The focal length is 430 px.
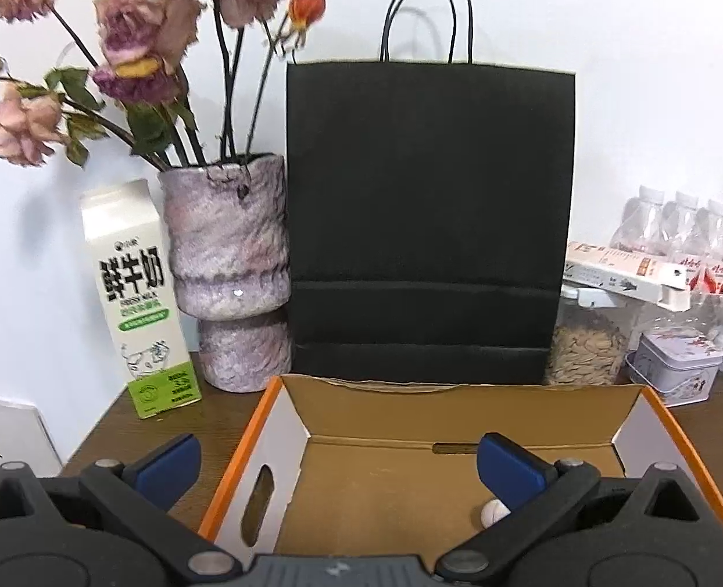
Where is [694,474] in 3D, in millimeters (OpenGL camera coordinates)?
(242, -122, -222)

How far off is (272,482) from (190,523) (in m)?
0.079

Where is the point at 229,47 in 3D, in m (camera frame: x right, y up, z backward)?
(-0.121, 0.237, -0.352)

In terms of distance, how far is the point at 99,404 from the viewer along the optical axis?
61.8 cm

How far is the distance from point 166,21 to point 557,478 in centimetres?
33.1

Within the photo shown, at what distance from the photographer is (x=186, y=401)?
0.423 m

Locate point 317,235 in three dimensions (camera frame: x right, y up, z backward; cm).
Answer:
(-3.9, 5.2, -38.5)

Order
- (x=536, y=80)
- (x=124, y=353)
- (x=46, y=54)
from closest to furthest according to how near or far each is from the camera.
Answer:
(x=536, y=80) → (x=124, y=353) → (x=46, y=54)

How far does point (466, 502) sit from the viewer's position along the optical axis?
0.304 metres

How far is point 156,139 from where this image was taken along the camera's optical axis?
351 millimetres

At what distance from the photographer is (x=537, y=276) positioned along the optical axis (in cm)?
37.7

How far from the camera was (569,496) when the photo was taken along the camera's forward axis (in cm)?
7.5

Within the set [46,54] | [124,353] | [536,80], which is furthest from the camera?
[46,54]

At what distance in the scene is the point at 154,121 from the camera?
13.46 inches

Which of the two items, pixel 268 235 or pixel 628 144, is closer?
pixel 268 235

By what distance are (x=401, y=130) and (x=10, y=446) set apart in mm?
982

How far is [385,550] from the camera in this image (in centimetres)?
26.4

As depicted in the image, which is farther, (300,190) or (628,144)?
(628,144)

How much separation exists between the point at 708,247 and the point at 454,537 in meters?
0.485

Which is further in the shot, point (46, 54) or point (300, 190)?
point (46, 54)

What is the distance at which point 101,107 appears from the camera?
0.348 meters

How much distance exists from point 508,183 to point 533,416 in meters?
0.199

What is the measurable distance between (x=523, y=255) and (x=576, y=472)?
310 millimetres
